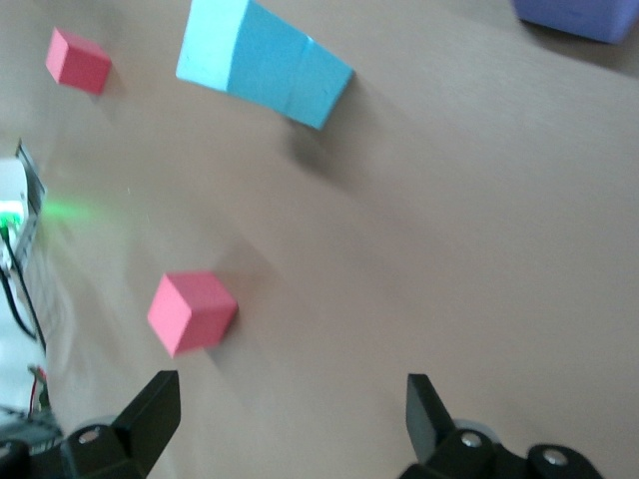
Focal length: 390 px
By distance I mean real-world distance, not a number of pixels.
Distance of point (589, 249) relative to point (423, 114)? 0.150 m
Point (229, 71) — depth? 0.258 m
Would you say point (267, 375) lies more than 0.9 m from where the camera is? Nope
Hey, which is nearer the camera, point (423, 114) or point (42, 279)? Point (423, 114)
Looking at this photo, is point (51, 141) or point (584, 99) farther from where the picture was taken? Point (51, 141)
